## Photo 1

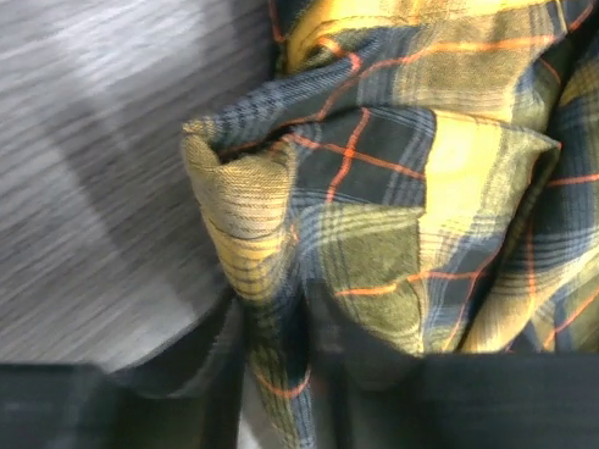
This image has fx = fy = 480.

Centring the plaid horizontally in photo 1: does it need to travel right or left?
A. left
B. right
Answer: A
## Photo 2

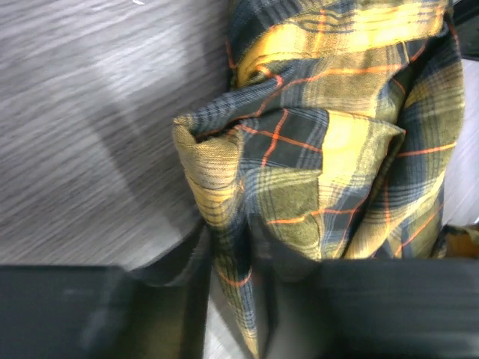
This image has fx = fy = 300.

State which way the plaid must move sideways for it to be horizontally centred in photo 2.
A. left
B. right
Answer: A
